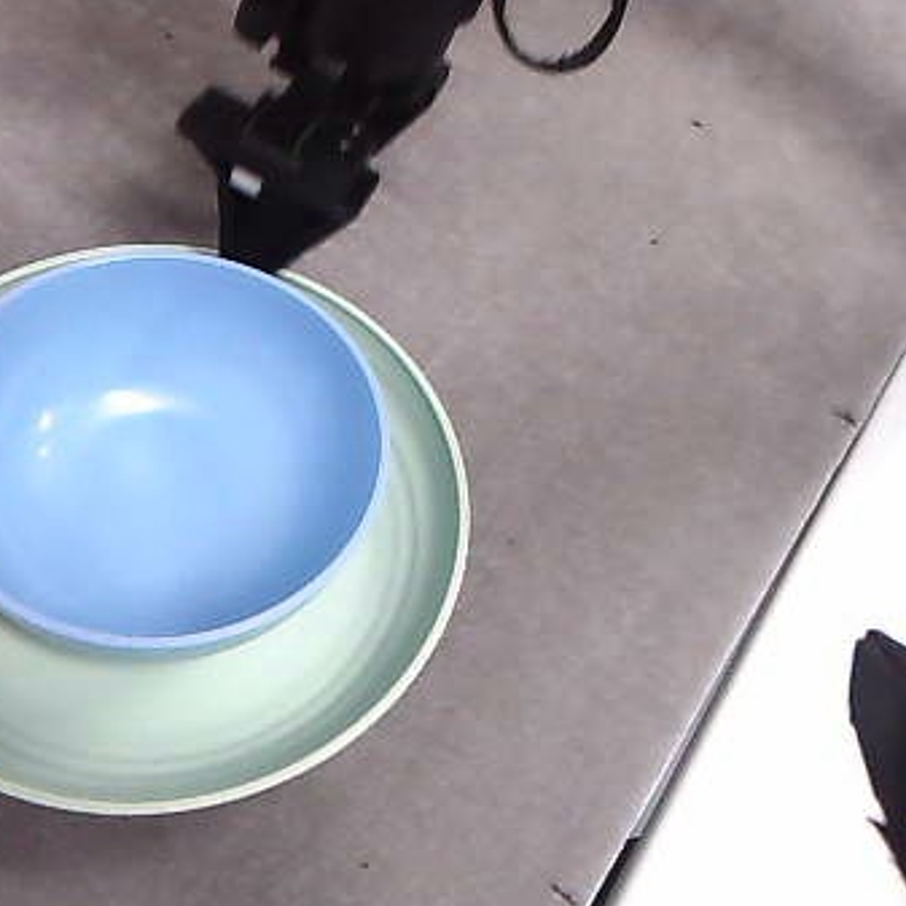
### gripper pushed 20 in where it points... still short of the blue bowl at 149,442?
No

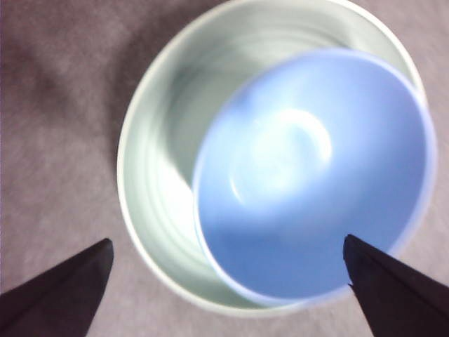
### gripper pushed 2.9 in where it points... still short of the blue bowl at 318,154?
Yes

